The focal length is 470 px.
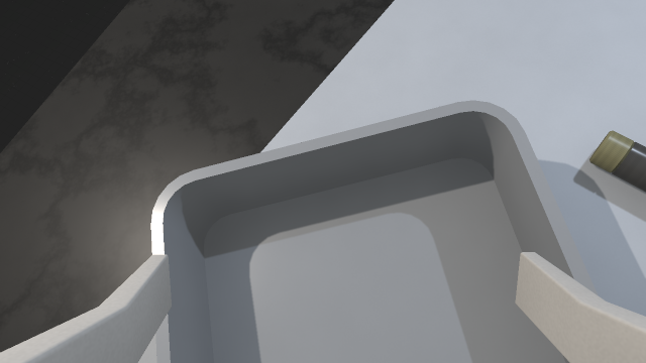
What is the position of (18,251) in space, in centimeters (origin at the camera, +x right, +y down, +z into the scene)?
(-17.8, 4.1, 27.6)

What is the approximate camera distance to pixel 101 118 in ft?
1.004

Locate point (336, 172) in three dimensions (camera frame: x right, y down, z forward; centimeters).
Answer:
(0.7, -0.4, 24.0)

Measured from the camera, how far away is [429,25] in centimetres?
29.3

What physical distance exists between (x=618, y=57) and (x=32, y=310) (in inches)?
13.93

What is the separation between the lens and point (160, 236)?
8.23 inches

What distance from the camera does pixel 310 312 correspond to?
0.761ft

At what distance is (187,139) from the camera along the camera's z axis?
0.947 ft

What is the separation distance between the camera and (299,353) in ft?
0.739

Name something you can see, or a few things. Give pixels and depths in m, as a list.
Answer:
- bin [364,247]: 0.241 m

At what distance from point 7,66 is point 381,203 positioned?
1.390 m

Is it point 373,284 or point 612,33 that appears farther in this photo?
point 612,33

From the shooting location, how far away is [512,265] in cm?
22.5

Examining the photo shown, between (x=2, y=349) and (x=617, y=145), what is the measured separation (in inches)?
13.07

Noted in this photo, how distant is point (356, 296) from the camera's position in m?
0.231

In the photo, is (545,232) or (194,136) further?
(194,136)

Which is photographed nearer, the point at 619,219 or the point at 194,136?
the point at 619,219

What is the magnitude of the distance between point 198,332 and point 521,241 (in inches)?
6.24
